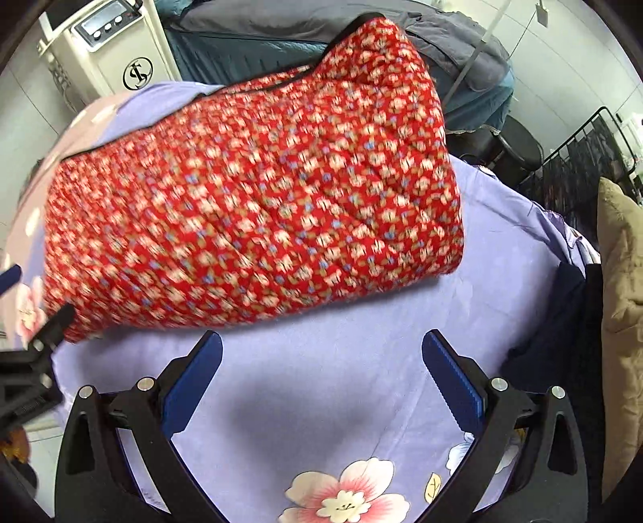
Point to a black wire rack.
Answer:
[583, 161]

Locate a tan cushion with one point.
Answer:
[623,302]

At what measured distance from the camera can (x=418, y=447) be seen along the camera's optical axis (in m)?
0.236

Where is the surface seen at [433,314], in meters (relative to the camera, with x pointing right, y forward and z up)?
(0.146, 0.289, -0.062)

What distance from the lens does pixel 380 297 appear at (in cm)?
29.5

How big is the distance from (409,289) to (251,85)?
39.1 centimetres

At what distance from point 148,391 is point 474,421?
119 mm

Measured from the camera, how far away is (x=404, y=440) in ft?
0.787

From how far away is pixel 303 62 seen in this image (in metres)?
0.302

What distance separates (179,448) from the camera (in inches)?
8.90

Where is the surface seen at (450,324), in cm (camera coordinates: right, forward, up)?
(17.1, 28.5, -7.6)

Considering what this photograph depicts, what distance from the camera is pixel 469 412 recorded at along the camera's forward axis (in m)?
0.069

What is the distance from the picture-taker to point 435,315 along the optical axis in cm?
28.9

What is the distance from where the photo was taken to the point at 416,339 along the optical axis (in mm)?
280

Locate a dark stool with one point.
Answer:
[519,149]
